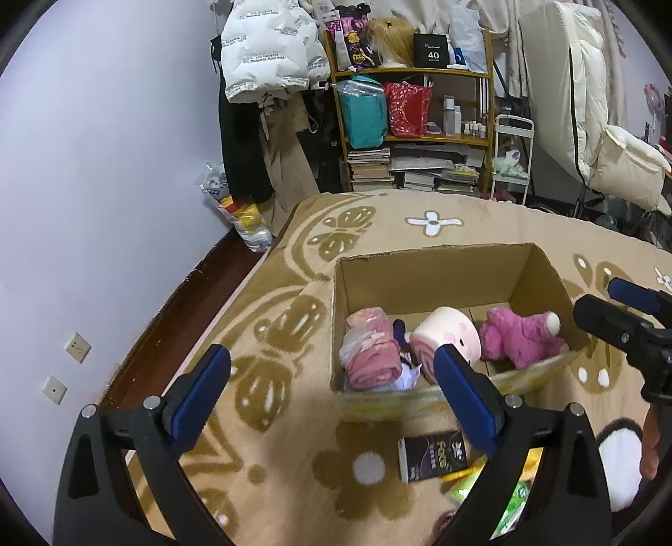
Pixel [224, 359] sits 3.8 inches from the camera.
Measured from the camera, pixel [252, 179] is 39.8 inches away.
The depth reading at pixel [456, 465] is 6.8 inches.
